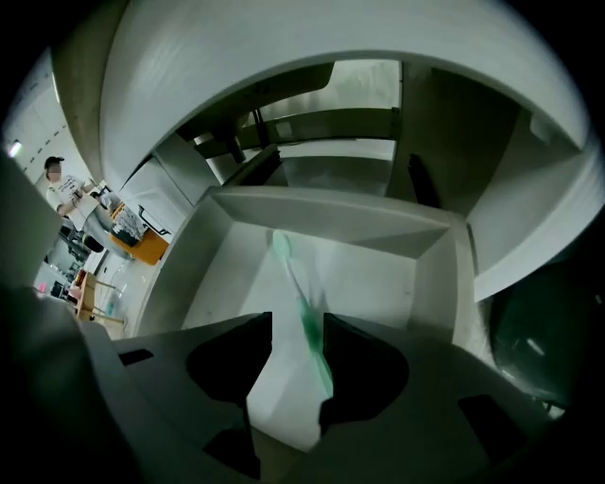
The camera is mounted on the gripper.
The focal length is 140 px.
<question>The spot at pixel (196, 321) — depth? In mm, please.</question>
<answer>150 millimetres</answer>
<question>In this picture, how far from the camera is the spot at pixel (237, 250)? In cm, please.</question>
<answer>17.9 centimetres</answer>
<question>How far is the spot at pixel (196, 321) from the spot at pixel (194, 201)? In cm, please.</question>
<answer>15.7 centimetres</answer>
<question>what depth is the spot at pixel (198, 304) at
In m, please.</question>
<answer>0.157 metres</answer>
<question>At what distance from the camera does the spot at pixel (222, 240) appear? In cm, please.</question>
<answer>19.1 centimetres</answer>
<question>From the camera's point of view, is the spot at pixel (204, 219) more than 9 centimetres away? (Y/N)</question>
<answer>Y</answer>
